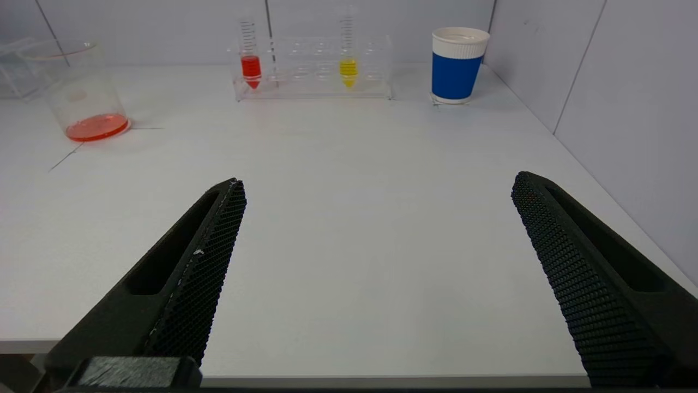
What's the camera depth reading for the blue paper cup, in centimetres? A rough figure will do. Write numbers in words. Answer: Forty-five centimetres.
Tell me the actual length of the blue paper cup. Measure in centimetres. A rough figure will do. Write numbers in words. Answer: Eleven centimetres.
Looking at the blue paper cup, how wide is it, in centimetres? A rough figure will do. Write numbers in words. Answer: Six centimetres.
